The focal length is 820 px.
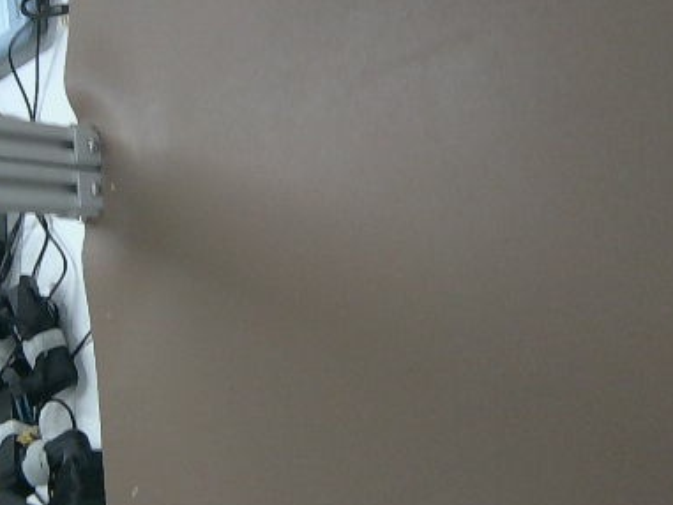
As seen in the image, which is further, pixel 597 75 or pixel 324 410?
pixel 324 410

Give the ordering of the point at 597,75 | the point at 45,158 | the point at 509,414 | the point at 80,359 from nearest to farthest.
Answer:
the point at 597,75 < the point at 509,414 < the point at 45,158 < the point at 80,359

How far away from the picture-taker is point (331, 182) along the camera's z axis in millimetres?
478

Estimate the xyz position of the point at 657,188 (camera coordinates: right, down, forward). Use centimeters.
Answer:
(13.9, -2.8, 37.0)

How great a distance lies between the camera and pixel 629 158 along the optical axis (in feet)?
1.236

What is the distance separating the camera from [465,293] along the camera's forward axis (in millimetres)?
426

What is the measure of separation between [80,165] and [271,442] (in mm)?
248

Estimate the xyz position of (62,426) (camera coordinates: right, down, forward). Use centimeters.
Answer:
(-26.7, 17.0, 79.7)

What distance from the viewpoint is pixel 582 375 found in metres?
0.390

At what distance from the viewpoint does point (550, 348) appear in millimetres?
399

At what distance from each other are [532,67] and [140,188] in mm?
300

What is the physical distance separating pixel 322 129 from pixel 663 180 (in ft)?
0.633

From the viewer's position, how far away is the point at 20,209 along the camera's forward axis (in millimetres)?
556

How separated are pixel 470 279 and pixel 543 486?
102mm

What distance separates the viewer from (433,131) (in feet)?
1.436

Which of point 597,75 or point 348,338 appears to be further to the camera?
point 348,338

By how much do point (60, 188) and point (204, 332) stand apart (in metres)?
0.154

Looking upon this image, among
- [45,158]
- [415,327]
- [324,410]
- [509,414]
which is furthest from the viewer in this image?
[45,158]

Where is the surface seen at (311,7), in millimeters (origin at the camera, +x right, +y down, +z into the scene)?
(-15, -148, 489)

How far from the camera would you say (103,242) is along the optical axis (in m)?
0.610

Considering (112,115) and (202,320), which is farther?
(112,115)

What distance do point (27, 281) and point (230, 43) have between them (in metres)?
0.396

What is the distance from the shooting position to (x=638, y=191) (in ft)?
1.229
